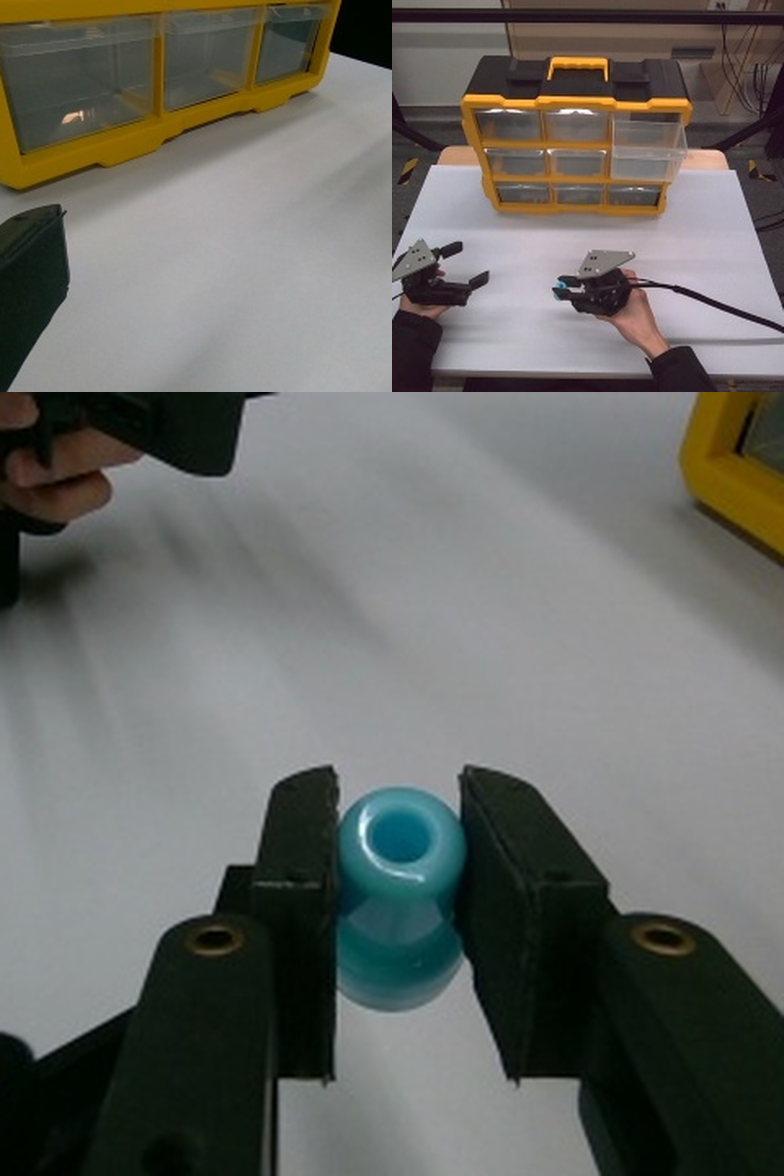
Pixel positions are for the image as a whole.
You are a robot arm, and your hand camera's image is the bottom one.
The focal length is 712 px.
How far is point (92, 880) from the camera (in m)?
0.207
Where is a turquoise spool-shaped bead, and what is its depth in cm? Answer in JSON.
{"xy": [399, 883], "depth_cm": 9.2}
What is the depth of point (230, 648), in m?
0.271
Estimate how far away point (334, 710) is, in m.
0.246
